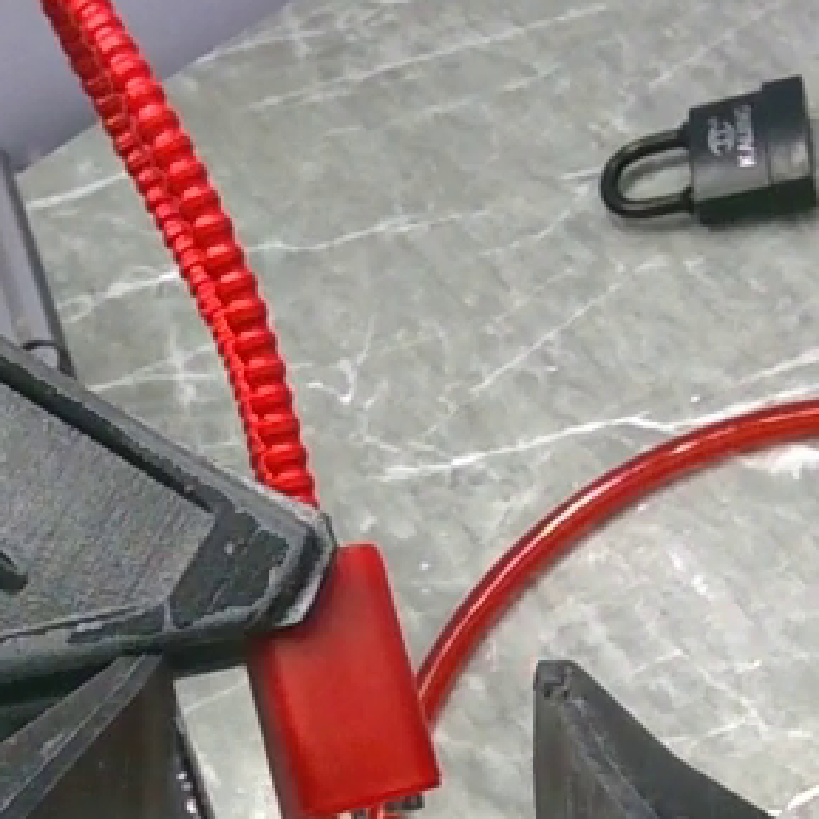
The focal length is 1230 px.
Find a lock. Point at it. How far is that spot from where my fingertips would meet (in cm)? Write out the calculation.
Where the fingertips would meet: at (345, 685), depth ≈ 14.9 cm
Lock: at (743, 140), depth ≈ 49.7 cm
Ahead = object depth − fingertip depth = 49.7 − 14.9 = 34.8 cm
Right of the fingertips ≈ 14.8 cm
Down from the fingertips ≈ -17.6 cm
Total distance = √(ahead² + right² + down²) = √(34.8² + 14.8² + (-17.6)²) = 41.7 cm
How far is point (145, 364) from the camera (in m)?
0.602
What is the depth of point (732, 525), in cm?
45.9
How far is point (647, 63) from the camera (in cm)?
56.7
